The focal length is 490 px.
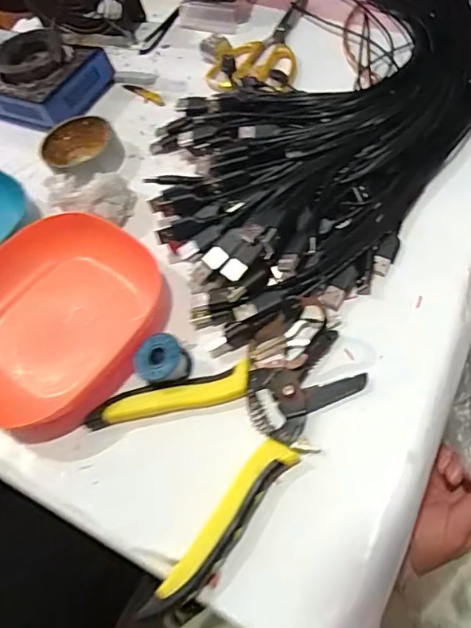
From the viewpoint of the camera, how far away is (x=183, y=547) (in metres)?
0.31

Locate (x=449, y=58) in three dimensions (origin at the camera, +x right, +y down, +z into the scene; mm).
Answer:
(186, -223, 368)

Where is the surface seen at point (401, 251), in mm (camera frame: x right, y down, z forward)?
(124, -48, 349)

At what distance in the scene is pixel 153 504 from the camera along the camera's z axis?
328 millimetres

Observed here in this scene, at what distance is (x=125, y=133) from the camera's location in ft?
1.56

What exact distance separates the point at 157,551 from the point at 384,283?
0.20 m

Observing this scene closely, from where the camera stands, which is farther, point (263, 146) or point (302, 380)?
point (263, 146)

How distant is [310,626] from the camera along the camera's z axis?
0.28m

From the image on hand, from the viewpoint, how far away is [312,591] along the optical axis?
29.0 centimetres

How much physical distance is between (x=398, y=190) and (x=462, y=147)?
0.247ft

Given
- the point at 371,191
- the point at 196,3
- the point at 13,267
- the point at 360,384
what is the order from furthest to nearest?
the point at 196,3
the point at 13,267
the point at 371,191
the point at 360,384

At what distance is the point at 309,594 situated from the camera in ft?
0.95

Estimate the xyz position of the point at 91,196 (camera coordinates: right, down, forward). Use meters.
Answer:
(-0.108, -0.098, 0.399)

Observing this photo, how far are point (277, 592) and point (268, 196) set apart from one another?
0.769 feet

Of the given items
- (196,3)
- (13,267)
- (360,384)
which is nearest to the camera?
(360,384)

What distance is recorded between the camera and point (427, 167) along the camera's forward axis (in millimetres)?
356

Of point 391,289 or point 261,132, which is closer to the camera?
point 391,289

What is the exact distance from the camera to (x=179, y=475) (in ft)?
1.08

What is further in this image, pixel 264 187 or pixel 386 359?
pixel 264 187

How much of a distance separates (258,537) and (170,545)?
47mm

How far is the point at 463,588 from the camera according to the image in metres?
0.68

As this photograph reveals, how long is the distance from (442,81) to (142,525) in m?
0.38

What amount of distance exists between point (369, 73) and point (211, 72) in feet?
0.54
